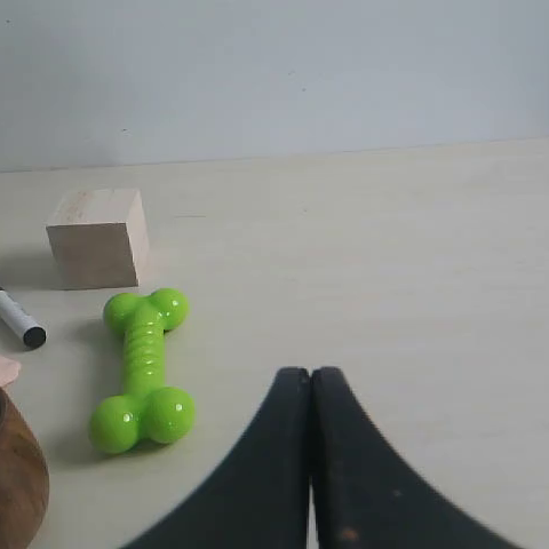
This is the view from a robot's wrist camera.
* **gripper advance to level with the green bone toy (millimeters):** 160
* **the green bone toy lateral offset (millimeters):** left: 83
